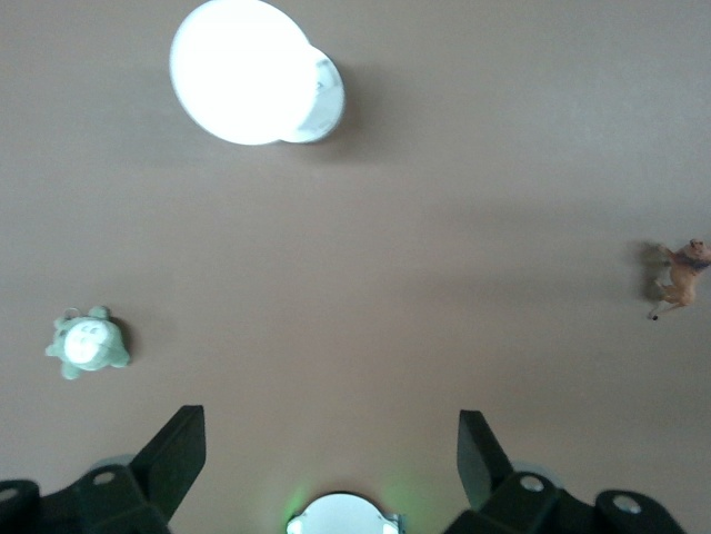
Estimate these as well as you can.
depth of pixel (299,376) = 26.3 inches
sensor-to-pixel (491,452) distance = 4.7 inches
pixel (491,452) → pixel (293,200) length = 20.4 inches
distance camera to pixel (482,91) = 21.9 inches
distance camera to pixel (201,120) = 13.9 inches
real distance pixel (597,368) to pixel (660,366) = 3.7 inches
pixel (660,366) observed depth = 25.4 inches
